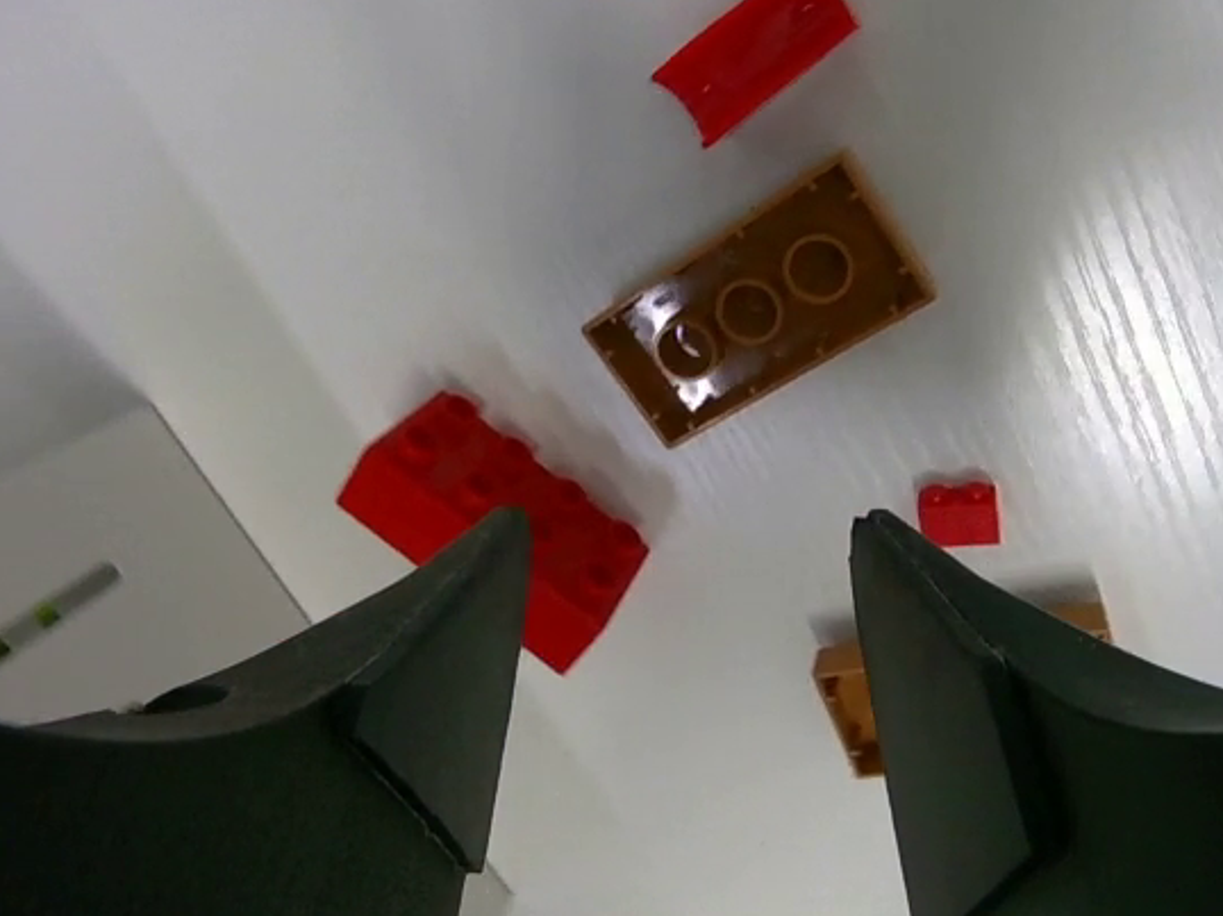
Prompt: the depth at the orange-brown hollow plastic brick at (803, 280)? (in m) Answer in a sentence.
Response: In this image, the depth of the orange-brown hollow plastic brick at (803, 280) is roughly 0.171 meters.

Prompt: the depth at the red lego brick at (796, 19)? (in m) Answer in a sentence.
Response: In this image, the depth of the red lego brick at (796, 19) is roughly 0.153 meters.

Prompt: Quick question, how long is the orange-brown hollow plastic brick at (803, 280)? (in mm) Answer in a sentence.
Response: The longest measurement of the orange-brown hollow plastic brick at (803, 280) is around 63 millimeters.

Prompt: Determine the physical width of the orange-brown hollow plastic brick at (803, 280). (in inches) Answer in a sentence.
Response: The breadth of the orange-brown hollow plastic brick at (803, 280) is about 1.2 inches.

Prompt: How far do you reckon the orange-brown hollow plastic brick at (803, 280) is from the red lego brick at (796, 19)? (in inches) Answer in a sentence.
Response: Measured point to point, the orange-brown hollow plastic brick at (803, 280) and the red lego brick at (796, 19) are 1.8 inches apart.

